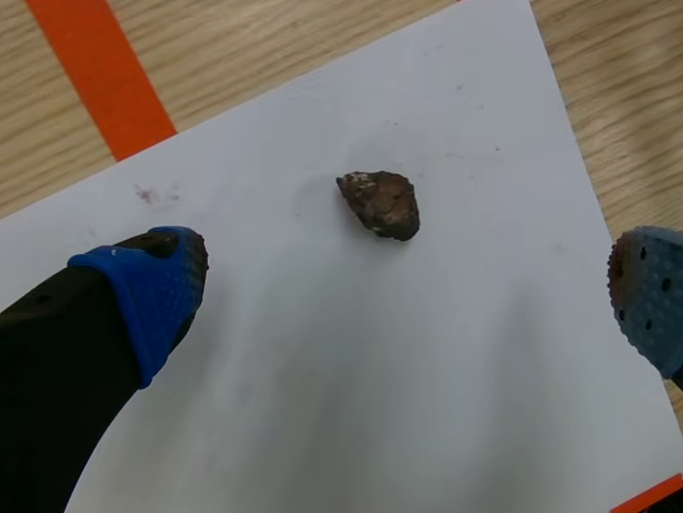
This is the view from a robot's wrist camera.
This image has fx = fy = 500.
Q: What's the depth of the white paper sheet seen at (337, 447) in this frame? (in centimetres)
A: approximately 17.9 cm
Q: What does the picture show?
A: A small, rough brown lump lies on a white paper sheet on a wooden table, between two blue-tipped gripper fingers.
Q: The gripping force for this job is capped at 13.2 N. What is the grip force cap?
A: 13.2 N
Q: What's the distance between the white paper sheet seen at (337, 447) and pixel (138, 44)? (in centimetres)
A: approximately 14.6 cm
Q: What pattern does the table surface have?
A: Light wood grain
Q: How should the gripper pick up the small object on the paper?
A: Close the fingers gently around its sides, since its surface is uneven and may crumble.
